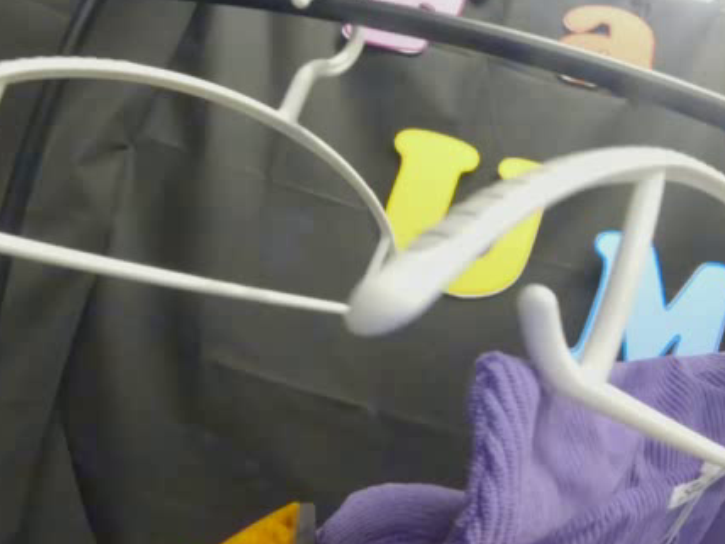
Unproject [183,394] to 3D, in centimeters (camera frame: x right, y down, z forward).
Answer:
(-32.8, 26.5, 94.9)

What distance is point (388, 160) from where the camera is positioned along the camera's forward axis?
1.056 m

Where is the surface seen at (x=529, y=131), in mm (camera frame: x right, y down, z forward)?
(348, -320, 1040)

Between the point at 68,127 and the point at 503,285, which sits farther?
the point at 503,285

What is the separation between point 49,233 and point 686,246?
122.9cm

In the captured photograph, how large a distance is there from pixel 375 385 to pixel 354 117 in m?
0.602

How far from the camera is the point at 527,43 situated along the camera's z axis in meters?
0.242

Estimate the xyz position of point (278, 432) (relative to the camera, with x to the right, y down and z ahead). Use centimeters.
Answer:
(-14.9, 33.9, 94.6)

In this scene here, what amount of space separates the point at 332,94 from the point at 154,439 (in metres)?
0.870

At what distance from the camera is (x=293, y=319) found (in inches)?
38.57

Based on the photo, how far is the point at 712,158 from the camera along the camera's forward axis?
98.9cm

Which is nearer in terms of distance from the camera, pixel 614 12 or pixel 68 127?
pixel 68 127

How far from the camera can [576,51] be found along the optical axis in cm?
23.7

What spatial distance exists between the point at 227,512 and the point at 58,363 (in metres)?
0.455

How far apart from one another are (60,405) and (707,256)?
1356 millimetres

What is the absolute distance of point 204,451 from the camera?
3.074 feet

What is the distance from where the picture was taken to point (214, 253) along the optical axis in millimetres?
989

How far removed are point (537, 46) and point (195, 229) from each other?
0.855 m

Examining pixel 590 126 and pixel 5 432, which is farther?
pixel 590 126

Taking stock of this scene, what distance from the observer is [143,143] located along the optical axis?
3.296 ft

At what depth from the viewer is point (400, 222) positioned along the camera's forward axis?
103.9 cm
